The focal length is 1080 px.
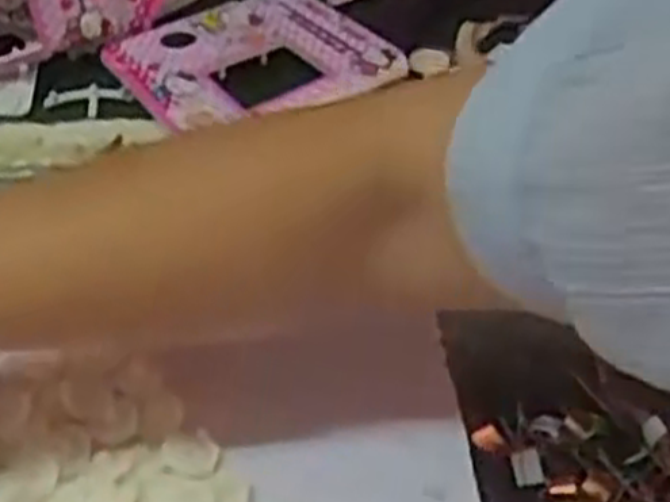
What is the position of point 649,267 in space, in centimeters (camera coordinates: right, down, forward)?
(8.5, 0.4, 30.0)

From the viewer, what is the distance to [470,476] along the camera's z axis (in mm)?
461

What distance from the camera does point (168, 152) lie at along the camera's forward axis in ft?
1.21

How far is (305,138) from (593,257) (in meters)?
0.11

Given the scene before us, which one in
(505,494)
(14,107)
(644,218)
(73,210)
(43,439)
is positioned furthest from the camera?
(505,494)

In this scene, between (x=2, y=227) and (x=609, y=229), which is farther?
(x=2, y=227)

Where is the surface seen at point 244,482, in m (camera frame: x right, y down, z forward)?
(-0.038, 0.096, 0.451)

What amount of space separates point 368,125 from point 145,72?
0.873 ft

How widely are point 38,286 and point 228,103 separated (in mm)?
232

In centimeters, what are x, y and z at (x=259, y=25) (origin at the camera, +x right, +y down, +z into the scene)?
(-4.6, -13.6, 64.7)

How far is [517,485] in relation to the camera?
0.85 meters

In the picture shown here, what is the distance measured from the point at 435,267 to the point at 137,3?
334mm

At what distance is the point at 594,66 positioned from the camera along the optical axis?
31.9 centimetres

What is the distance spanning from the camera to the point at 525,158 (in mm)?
315

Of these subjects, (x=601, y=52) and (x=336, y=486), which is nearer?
(x=601, y=52)

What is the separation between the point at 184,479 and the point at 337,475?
0.07 m

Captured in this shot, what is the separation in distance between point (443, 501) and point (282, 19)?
0.32 metres

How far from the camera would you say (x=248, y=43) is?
627 millimetres

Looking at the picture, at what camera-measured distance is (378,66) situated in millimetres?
607

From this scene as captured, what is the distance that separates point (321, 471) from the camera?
18.16 inches

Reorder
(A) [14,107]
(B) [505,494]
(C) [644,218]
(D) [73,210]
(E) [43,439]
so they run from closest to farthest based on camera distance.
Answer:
(C) [644,218] < (D) [73,210] < (E) [43,439] < (A) [14,107] < (B) [505,494]

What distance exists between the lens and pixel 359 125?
0.37 m
